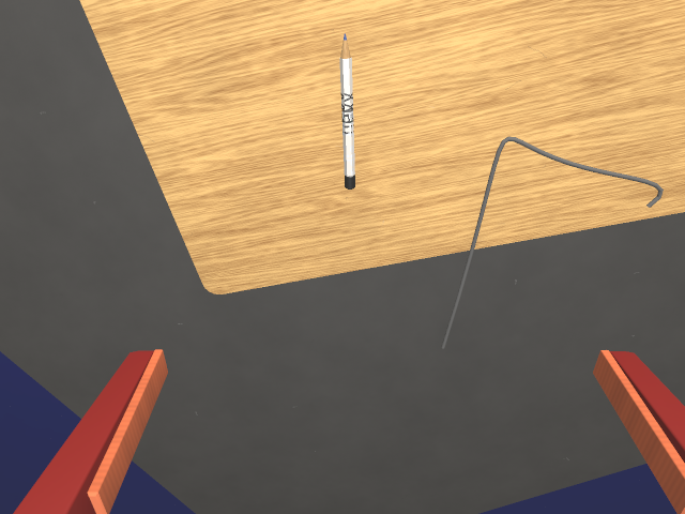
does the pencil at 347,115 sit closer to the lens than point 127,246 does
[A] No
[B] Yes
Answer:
[B] Yes
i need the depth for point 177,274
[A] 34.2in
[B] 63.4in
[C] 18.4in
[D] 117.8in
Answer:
[C] 18.4in
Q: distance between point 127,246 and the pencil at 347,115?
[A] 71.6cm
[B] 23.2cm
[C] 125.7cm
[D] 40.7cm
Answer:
[B] 23.2cm
